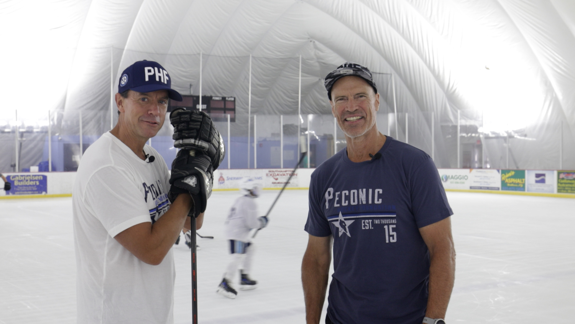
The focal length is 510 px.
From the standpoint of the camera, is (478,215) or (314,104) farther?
(314,104)

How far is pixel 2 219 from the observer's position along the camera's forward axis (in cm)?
1178

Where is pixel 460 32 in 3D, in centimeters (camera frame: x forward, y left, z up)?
(2219, -754, 562)

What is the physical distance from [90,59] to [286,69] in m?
10.2

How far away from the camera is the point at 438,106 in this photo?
25500 millimetres

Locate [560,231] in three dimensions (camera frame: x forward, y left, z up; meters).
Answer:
(9.77, -5.24, -1.34)

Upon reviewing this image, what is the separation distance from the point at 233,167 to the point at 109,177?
20.9 m

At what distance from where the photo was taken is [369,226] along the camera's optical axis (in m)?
1.86

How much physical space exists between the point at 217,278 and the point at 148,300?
436 cm

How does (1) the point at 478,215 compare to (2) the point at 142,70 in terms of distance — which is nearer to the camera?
(2) the point at 142,70

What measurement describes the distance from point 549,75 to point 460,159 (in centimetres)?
493

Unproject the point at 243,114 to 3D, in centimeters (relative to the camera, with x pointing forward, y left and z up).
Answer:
(2402, 205, 225)

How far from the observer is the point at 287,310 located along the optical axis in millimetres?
4719

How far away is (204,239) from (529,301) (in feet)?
18.0

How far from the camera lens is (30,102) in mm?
22422

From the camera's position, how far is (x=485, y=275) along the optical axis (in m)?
6.17

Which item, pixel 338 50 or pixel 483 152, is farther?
pixel 338 50

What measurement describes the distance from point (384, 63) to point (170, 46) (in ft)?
37.0

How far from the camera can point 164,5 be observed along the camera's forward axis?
23.0 m

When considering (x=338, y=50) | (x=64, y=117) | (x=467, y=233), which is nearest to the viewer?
(x=467, y=233)

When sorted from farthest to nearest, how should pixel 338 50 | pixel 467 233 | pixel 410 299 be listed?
pixel 338 50 > pixel 467 233 > pixel 410 299

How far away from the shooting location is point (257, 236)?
9078mm

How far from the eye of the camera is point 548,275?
607 cm
